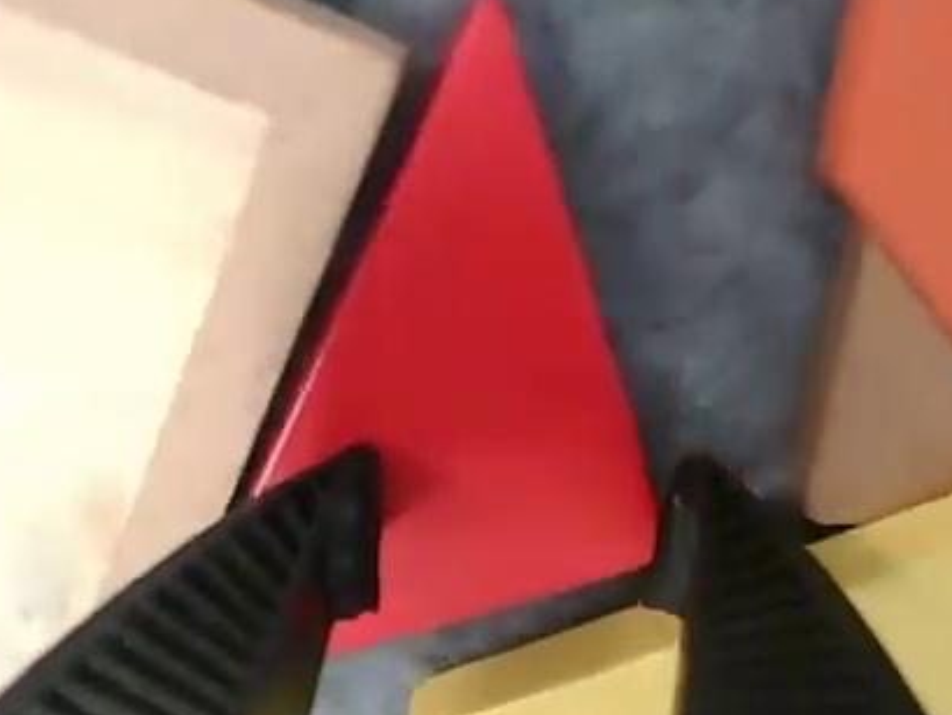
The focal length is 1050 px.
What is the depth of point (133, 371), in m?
0.122
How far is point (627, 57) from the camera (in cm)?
10.8
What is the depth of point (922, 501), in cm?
11.9
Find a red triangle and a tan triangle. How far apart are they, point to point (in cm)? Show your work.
Red triangle: pixel (464, 357), depth: about 11.2 cm
Tan triangle: pixel (908, 427), depth: about 11.5 cm
Offset across the image: about 4.9 cm
Depth offset = 11.5 - 11.2 = 0.3 cm
Straight-line distance = sqrt(offset across the image^2 + depth offset^2) = sqrt(4.9^2 + 0.3^2) = 4.9 cm
